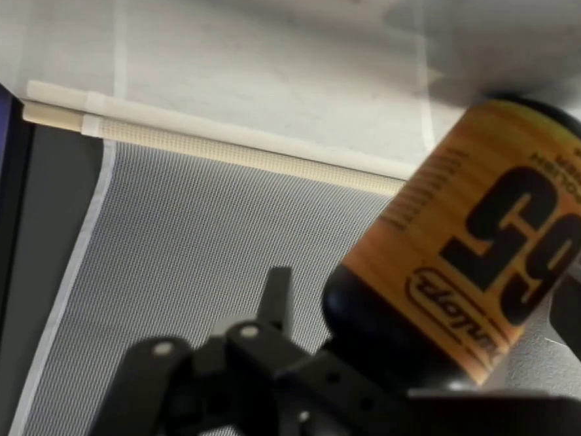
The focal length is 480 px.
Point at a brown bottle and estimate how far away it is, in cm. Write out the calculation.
Position in the image: (499, 211)
Opposite edges: (399, 192), (538, 302)
Apparent size = √((538 - 399)² + (302 - 192)²) = 177 px
Real size ≈ 4.4 cm
Depth = focal length × real size / apparent size = 480 × 4.4 / 177 = 11.9 cm
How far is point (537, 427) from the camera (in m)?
0.087
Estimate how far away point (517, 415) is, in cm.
9.0
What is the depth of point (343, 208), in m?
0.509
